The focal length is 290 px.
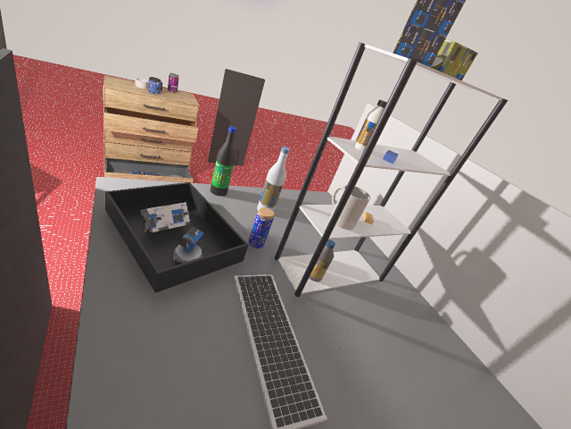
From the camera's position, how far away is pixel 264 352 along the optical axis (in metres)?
0.739

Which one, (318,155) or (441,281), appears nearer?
(318,155)

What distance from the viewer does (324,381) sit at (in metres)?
0.742

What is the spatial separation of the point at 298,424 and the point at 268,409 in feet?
0.234

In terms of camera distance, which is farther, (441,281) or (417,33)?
(441,281)

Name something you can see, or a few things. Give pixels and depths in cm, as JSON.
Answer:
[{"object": "jar", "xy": [261, 228], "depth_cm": 102.5}, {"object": "box", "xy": [165, 217], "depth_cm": 94.8}, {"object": "bottle", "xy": [323, 262], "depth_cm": 97.7}, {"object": "mug", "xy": [351, 207], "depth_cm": 86.9}]

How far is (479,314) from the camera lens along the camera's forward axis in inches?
38.46

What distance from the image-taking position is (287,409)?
2.109ft

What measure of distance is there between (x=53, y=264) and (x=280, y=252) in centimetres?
137.7

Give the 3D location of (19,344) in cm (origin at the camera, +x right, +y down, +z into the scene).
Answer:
(-86.0, 41.9, 94.8)

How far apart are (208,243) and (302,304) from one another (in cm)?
37.9

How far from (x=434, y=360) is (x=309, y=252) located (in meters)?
0.540

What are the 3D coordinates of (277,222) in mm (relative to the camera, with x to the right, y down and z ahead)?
(-37, 33, 1267)

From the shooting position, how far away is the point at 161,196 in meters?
1.106

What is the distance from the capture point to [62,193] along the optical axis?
81.83 inches

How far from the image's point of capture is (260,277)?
0.946 metres

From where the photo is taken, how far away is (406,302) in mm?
1097
